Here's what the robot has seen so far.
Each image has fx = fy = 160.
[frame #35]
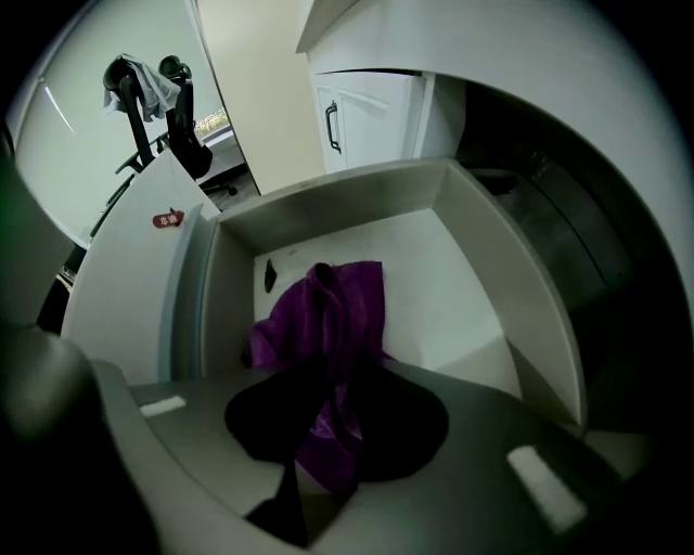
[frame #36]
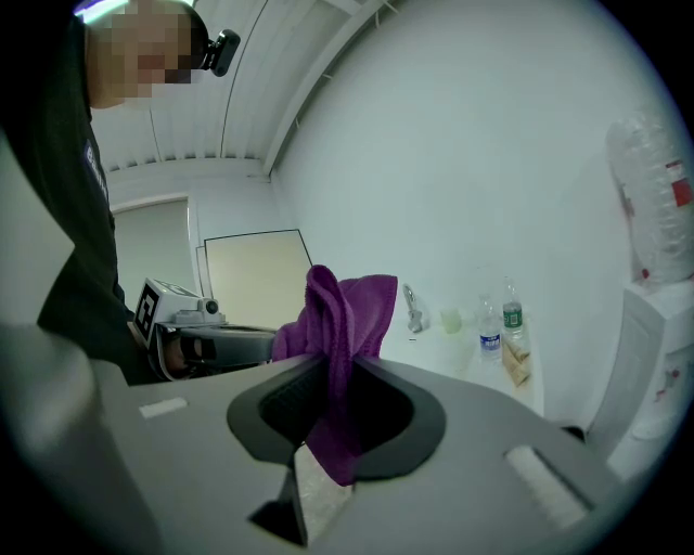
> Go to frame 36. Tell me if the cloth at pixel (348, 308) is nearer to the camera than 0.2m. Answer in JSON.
{"result": true}
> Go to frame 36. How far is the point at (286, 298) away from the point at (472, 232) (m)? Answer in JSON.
{"result_m": 1.299}
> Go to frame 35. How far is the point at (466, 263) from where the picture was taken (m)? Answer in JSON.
{"result_m": 0.123}
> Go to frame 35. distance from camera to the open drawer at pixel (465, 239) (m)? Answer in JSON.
{"result_m": 0.120}
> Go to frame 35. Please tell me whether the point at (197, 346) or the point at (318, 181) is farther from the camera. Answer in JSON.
{"result": "point at (318, 181)"}
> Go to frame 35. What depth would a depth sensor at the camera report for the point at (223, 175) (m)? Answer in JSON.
{"result_m": 1.286}
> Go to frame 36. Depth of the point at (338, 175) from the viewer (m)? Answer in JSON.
{"result_m": 1.047}
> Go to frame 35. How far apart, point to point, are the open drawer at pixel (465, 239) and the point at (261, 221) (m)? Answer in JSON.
{"result_m": 0.175}
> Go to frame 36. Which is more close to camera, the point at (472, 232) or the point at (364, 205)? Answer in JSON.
{"result": "point at (472, 232)"}
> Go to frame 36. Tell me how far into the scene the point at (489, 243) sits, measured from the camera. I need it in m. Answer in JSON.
{"result_m": 0.506}
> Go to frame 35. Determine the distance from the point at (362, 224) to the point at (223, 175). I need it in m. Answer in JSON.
{"result_m": 1.935}
